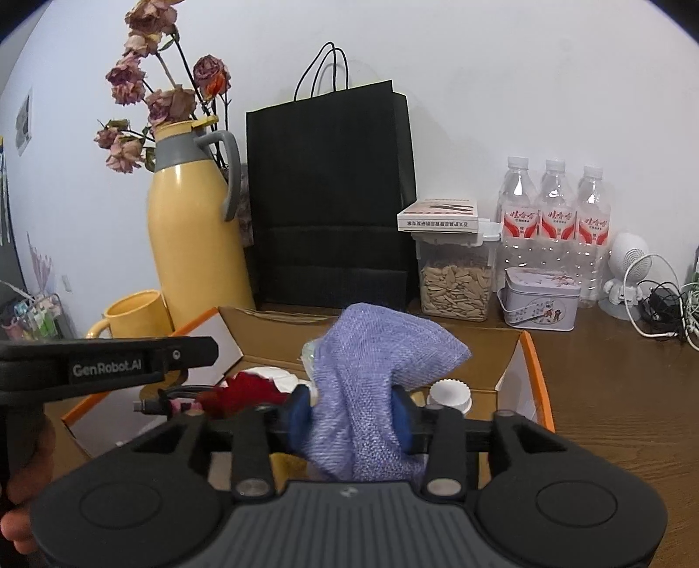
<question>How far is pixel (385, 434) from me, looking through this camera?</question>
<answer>The depth is 113 mm.</answer>
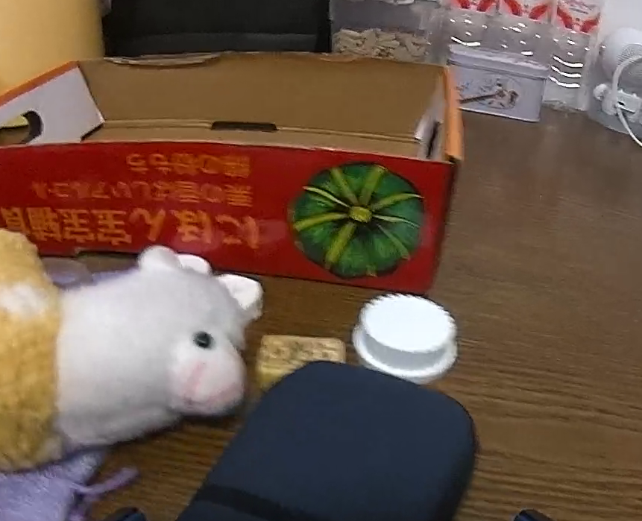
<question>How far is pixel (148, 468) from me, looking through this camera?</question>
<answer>The depth is 173 mm.</answer>
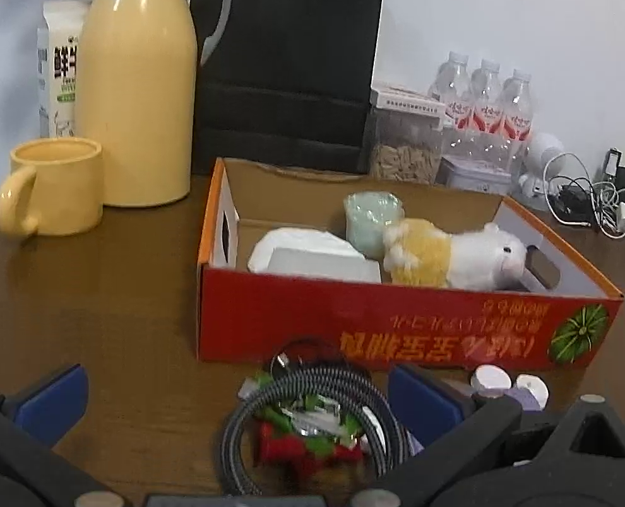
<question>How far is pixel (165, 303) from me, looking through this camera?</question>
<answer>The depth is 346 mm.</answer>
